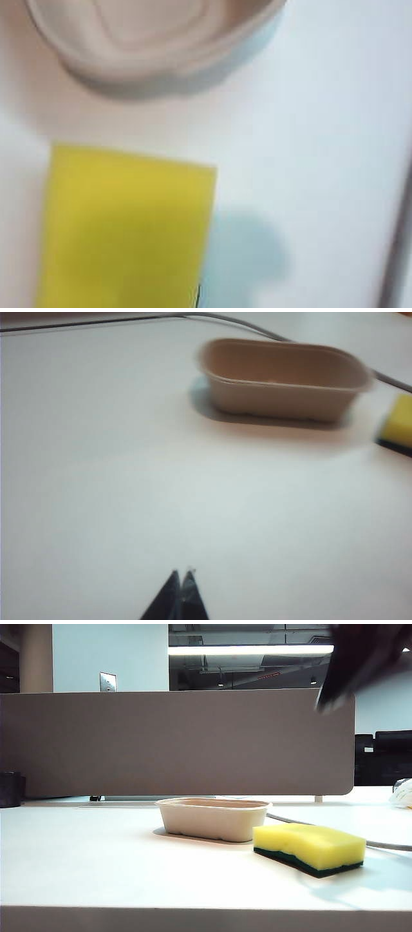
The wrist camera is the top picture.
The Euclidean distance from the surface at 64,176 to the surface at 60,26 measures 7.0 centimetres.
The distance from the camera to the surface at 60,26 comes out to 26.9 centimetres.
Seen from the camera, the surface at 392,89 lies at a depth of 29.9 centimetres.
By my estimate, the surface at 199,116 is 28.9 centimetres from the camera.
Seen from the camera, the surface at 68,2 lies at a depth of 28.7 centimetres.
